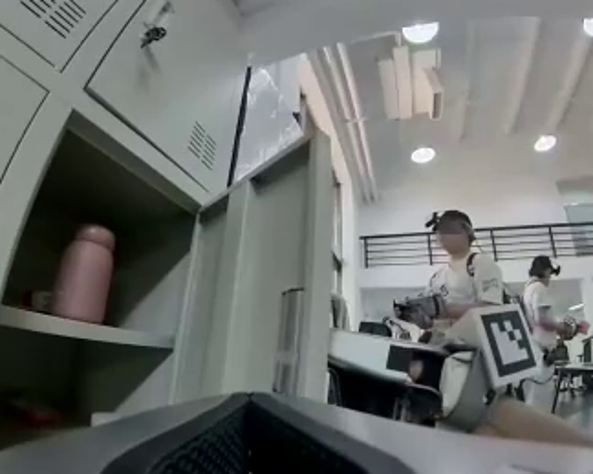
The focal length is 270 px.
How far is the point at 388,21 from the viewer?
120.0cm

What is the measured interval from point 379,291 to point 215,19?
6245mm

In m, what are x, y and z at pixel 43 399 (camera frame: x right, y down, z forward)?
(-0.533, 0.346, 0.380)

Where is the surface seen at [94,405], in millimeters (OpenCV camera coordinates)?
(-408, 347, 413)

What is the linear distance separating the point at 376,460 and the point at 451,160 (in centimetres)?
691.4

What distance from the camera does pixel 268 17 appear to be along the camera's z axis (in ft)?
4.337

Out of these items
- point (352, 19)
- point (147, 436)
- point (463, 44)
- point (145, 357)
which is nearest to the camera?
point (147, 436)

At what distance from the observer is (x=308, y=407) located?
92 mm

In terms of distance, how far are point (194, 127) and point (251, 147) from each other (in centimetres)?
23.1

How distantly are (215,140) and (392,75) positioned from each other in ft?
16.130

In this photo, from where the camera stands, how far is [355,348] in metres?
0.202

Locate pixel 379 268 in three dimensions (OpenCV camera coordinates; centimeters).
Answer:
(190.8, 69.0, 627.0)

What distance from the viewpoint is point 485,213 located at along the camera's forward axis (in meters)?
5.612

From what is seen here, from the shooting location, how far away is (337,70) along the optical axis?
395.1 cm

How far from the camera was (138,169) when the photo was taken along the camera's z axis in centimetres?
32.3

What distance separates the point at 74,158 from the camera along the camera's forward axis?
0.280 m

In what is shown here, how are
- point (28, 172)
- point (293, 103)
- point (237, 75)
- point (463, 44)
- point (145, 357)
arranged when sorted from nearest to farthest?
point (28, 172)
point (145, 357)
point (237, 75)
point (293, 103)
point (463, 44)

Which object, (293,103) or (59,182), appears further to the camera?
(293,103)

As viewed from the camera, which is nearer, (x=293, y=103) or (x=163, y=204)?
(x=163, y=204)

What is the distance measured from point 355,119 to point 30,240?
5.176m

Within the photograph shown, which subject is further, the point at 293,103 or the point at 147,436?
the point at 293,103

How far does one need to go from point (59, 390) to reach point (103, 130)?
58.4 cm

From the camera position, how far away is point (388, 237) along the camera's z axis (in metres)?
6.366
